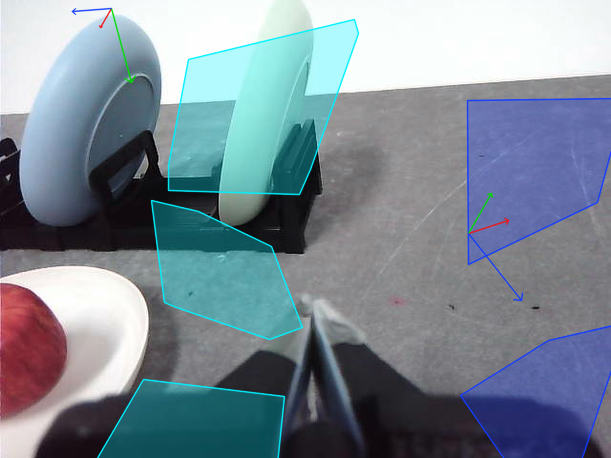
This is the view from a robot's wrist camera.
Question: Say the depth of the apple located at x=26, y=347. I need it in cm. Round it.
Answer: 24 centimeters

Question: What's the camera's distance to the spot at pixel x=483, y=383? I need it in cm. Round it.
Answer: 24 centimeters

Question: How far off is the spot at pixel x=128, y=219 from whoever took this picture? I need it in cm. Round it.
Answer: 42 centimeters

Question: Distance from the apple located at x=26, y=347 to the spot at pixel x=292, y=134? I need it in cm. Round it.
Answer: 24 centimeters

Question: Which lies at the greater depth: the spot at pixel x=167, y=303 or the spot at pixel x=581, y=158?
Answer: the spot at pixel x=581, y=158

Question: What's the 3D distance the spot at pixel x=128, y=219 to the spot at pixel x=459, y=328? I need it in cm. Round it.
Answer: 32 centimeters

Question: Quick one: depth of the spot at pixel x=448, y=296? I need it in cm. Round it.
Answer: 30 centimeters

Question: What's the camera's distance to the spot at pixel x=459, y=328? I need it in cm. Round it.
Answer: 28 centimeters

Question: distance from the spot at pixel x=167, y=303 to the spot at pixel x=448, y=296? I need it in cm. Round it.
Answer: 21 centimeters

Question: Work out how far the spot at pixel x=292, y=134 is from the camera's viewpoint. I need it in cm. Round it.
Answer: 37 centimeters

